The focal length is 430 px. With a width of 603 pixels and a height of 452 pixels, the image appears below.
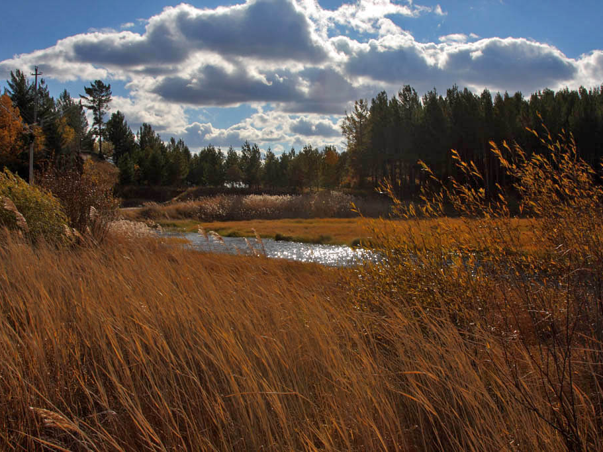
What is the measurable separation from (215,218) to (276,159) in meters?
32.9

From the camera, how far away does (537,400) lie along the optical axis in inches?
90.6

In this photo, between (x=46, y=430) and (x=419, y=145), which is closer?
(x=46, y=430)

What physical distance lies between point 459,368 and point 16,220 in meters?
9.36

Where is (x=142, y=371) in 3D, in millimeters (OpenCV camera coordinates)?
(-1057, 970, 2908)

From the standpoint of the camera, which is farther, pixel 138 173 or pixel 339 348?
pixel 138 173

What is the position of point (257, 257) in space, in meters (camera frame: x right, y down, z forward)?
(-0.61, 0.44, 5.98)

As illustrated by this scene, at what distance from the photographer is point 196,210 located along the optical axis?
98.3ft

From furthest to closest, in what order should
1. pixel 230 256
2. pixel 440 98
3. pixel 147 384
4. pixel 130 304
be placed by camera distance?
pixel 440 98 → pixel 230 256 → pixel 130 304 → pixel 147 384

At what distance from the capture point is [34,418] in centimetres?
252

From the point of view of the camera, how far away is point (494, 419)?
7.35ft

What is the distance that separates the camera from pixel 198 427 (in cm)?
248

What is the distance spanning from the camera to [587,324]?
10.1ft

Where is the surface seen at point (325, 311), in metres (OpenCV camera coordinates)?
(0.21, 0.73, 3.67)

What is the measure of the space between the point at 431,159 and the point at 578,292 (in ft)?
134

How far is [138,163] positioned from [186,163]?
7271 mm

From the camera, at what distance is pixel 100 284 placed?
4.22 m

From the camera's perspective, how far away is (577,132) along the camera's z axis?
37.6m

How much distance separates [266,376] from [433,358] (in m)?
1.05

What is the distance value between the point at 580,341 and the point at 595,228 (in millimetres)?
1190

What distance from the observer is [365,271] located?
176 inches

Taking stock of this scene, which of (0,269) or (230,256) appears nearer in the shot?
(0,269)

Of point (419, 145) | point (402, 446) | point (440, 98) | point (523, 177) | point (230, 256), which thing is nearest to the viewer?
point (402, 446)
